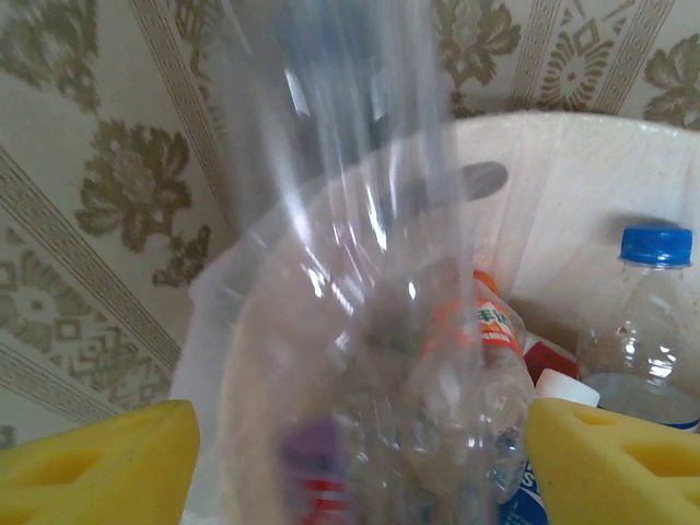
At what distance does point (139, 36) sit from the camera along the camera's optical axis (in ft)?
0.60

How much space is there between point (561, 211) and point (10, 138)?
266 mm

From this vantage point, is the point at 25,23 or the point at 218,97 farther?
the point at 218,97

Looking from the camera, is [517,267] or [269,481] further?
[517,267]

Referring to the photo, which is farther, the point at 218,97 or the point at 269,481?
the point at 218,97

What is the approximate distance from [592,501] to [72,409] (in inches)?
9.79

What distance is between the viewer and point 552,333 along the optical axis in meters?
0.32

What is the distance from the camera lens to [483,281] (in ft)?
0.94

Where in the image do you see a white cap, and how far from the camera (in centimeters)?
(562, 387), 22.0 centimeters

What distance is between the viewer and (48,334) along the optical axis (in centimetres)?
19.6

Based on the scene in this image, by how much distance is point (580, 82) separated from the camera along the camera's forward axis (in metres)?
0.26

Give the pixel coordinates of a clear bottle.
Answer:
(360,328)

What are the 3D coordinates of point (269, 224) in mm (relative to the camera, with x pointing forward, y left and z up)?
(171, 34, 15)

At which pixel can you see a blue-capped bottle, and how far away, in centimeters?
(655, 284), 24.0 centimeters

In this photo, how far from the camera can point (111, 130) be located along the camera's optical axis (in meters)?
0.19

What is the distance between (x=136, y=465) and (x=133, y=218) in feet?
0.57

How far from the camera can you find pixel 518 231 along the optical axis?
26.8 cm

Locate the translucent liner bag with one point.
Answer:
[213, 360]

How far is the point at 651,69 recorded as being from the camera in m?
0.24

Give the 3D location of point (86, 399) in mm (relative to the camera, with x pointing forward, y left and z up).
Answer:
(231, 146, -75)

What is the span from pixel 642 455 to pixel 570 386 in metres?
0.17
